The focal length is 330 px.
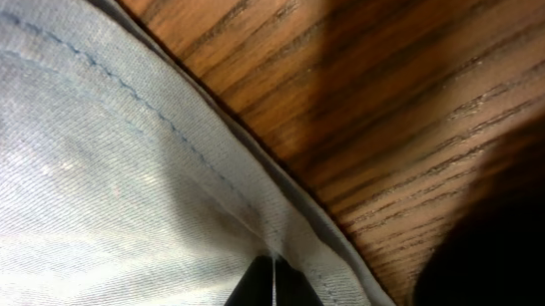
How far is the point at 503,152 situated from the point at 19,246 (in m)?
0.134

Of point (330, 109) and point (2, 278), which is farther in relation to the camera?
point (2, 278)

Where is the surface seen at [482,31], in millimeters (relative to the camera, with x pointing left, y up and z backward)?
(-33, 19, -51)

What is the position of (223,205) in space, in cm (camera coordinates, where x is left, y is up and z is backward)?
(1.2, -1.3, -8.2)

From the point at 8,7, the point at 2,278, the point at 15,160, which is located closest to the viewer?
the point at 8,7

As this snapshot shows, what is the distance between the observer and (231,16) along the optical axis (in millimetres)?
56

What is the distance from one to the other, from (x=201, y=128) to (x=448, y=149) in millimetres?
51

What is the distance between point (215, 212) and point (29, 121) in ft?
0.159

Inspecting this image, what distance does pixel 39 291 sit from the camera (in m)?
0.117

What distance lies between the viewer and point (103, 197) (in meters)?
0.086

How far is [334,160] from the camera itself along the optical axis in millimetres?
71

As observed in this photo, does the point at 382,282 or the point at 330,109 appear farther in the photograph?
the point at 382,282

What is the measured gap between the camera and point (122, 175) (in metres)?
0.081

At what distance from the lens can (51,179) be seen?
84 millimetres

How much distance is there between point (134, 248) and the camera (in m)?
0.097

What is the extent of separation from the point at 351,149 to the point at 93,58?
0.056 meters

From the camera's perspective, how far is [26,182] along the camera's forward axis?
0.281 ft

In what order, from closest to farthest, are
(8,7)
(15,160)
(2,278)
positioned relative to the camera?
1. (8,7)
2. (15,160)
3. (2,278)

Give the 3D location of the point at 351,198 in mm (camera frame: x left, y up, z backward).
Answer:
(-19, -11, -77)

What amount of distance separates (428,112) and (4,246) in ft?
0.416

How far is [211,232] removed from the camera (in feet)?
0.291

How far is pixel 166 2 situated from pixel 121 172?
4.4 centimetres

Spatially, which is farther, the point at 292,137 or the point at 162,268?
the point at 162,268
